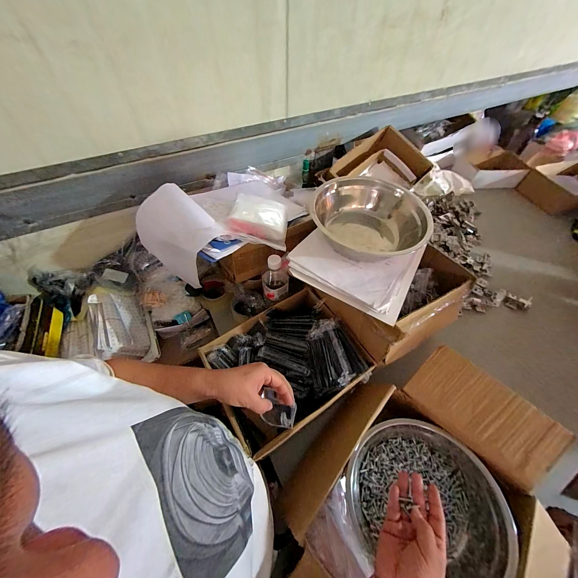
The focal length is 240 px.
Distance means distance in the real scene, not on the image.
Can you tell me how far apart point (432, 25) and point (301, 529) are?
114.4 centimetres

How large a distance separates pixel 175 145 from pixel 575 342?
1.19 meters

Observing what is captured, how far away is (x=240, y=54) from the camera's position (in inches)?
21.28

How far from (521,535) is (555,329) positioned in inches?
23.33

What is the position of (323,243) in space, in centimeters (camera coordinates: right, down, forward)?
(7.7, -10.0, 53.7)

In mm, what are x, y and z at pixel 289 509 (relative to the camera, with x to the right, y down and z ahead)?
(1, 388, 427)

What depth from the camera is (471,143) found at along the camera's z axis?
1242 millimetres

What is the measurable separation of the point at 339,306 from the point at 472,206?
0.84 m

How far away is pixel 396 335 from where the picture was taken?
1.464ft

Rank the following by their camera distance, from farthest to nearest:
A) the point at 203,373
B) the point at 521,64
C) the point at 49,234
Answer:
the point at 521,64, the point at 49,234, the point at 203,373

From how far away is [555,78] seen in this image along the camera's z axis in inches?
42.32

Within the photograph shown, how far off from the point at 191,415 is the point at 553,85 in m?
1.92

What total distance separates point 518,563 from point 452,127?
1.38 m

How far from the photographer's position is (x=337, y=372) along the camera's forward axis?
1.707 ft

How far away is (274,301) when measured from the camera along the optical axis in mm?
621

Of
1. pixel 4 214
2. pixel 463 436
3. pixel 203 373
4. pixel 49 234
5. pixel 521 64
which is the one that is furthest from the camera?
pixel 521 64

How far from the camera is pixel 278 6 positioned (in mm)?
498

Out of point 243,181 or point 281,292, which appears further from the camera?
point 243,181

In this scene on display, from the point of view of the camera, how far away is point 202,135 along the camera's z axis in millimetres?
603

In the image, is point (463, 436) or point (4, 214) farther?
point (4, 214)

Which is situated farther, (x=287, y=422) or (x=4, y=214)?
(x=4, y=214)

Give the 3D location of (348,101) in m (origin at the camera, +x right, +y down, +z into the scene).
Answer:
(0.170, -0.536, 0.694)

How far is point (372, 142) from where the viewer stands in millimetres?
792
